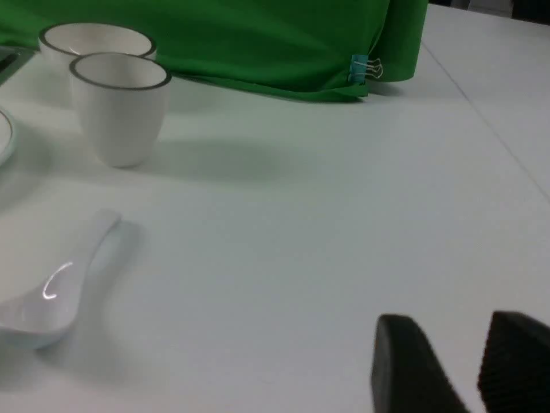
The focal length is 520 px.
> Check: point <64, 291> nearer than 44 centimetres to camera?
yep
